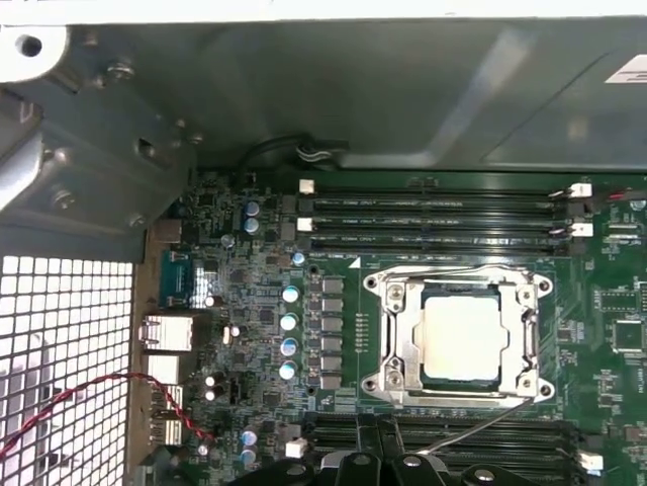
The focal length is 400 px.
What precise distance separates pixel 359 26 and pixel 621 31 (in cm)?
6.6

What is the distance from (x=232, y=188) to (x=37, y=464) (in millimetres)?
149

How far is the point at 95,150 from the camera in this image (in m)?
0.119

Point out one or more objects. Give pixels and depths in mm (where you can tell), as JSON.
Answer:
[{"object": "chip", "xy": [462, 339], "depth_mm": 210}, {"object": "thin wire lever", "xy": [475, 428]}, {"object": "socket", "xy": [407, 344], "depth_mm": 213}, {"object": "cover plate", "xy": [460, 285], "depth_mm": 217}, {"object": "green board", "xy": [244, 335], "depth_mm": 223}]

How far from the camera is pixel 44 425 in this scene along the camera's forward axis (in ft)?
0.461

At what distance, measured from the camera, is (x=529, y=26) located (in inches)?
3.94

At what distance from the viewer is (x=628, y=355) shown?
21.4 cm

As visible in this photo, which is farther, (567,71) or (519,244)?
(519,244)

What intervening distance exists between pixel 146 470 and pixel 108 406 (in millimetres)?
45

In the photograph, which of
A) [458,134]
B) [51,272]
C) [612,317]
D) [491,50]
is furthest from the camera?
[612,317]

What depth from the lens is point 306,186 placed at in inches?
8.22

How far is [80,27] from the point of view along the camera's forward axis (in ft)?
0.281

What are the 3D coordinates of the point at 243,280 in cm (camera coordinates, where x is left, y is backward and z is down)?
(4.5, -22.6, 1.9)

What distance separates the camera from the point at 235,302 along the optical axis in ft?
0.740

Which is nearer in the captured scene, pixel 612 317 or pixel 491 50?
pixel 491 50

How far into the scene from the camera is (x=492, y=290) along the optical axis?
215 millimetres

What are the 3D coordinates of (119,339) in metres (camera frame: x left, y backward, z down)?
(0.093, -0.183, 0.042)

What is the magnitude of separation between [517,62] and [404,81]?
3.5 centimetres
